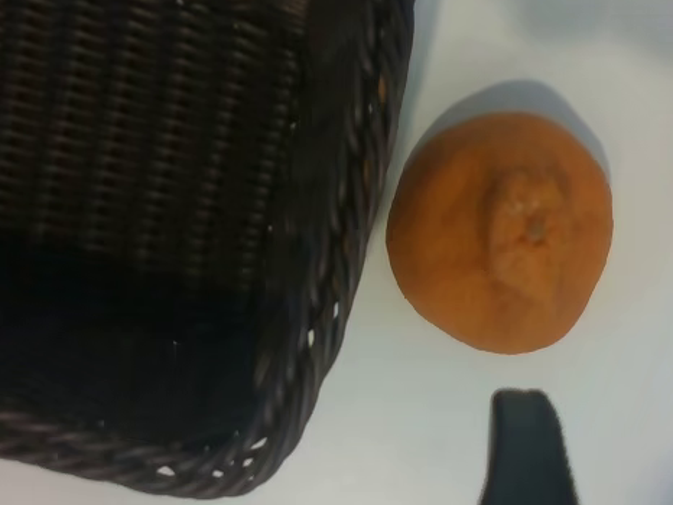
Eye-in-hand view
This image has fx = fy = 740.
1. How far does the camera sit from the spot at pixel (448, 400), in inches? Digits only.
13.7
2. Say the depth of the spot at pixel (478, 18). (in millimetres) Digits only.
327
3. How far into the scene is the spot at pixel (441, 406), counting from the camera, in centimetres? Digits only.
34.9
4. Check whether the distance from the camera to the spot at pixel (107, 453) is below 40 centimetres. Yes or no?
Yes.
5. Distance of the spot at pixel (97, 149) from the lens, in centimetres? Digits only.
31.2
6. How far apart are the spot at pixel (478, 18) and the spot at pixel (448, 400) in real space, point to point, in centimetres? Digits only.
17.7
